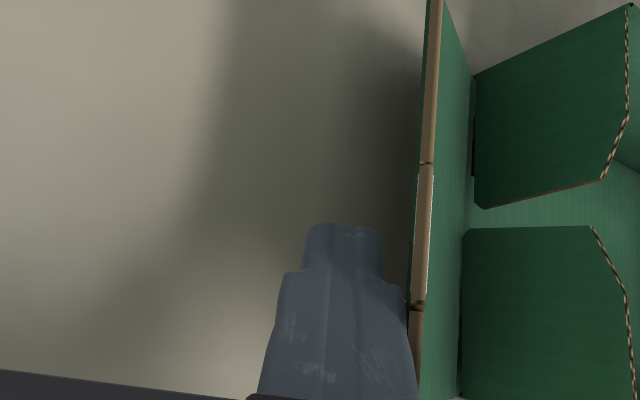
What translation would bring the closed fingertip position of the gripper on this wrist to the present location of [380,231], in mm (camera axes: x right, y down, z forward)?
(22, -1, 107)

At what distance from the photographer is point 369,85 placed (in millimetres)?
281

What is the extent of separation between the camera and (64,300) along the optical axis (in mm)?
185

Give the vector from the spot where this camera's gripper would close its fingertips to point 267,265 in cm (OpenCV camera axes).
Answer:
(-2.7, 1.0, 6.8)

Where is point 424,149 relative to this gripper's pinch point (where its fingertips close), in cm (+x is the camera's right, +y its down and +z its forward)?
(1.7, -2.7, -3.8)

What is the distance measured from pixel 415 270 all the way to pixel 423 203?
0.014 metres

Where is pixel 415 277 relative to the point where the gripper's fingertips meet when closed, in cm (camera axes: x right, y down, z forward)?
(1.3, 0.0, -4.8)

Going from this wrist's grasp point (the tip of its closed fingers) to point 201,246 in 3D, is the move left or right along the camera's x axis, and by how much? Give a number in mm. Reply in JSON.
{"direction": "left", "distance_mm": 50}

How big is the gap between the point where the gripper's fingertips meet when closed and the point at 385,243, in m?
0.111

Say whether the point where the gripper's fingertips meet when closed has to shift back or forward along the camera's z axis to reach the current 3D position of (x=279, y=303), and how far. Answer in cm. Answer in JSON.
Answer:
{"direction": "back", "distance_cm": 4.4}

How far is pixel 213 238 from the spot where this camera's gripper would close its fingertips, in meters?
0.073

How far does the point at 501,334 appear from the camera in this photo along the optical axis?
25.2cm

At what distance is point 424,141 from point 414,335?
41mm

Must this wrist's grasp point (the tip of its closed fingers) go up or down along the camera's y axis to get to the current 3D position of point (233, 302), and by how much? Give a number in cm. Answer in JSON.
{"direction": "down", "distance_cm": 2.3}

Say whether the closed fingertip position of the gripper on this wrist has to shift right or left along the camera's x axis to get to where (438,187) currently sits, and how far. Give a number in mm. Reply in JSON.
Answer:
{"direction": "right", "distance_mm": 42}

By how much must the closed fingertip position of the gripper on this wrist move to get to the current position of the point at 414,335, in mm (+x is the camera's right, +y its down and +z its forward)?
(13, 11, -48)

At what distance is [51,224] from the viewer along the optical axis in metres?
0.186

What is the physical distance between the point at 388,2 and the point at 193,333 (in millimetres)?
193

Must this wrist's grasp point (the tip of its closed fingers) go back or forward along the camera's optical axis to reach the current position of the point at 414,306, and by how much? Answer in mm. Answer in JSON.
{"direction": "back", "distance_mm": 47}

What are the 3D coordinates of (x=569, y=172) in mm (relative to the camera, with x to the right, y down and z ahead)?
(106, -12, 244)
